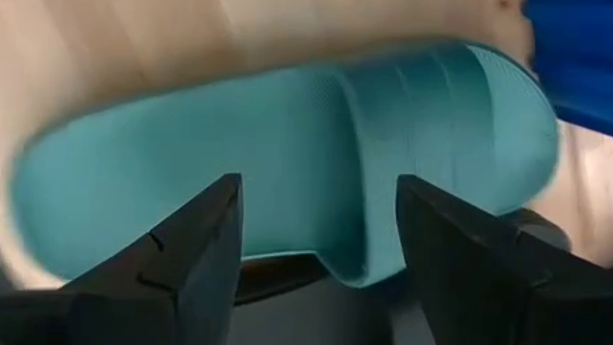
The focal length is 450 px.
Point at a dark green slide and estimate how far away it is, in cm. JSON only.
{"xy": [434, 111], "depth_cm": 18.7}
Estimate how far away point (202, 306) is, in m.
0.072
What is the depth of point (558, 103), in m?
0.248
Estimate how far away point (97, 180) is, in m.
0.178
